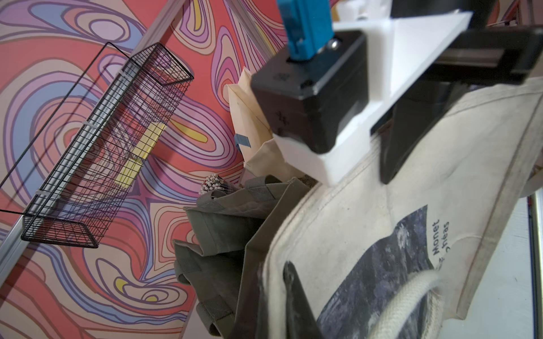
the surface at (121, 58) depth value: 47.8 cm
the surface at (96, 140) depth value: 44.9 cm
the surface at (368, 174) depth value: 13.6 cm
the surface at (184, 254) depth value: 35.4 cm
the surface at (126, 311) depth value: 51.8 cm
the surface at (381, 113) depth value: 7.1 cm
